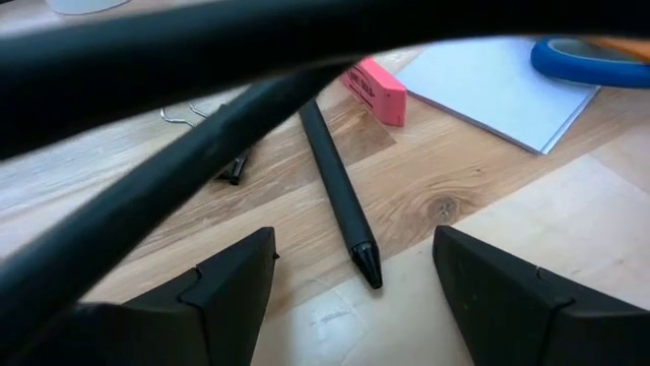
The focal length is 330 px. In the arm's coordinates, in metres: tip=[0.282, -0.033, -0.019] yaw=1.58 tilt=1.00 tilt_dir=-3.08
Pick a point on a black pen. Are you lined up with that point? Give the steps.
Black pen: at (335, 188)
Where the gripper would land if lowered straight down: (357, 244)
Gap right in the image ≈ -0.007 m
Gap up in the image ≈ 0.019 m
Image right, in the arm's axes = (cos(yaw), sin(yaw)) = (cos(1.58), sin(1.58)) = (-0.009, 1.000)
Image up, in the arm's axes = (-sin(yaw), cos(yaw)) = (-1.000, -0.009)
Move = gap right × image right + gap up × image up = -0.007 × (-0.009, 1.000) + 0.019 × (-1.000, -0.009) = (-0.019, -0.007) m
New position = tip + move = (0.282, -0.033) + (-0.019, -0.007) = (0.263, -0.040) m
Length of the move = √((-0.019)² + (-0.007)²) = 0.02025 m
Lined up (within 0.02 m)? 0.02025 ≥ 0.02, so no
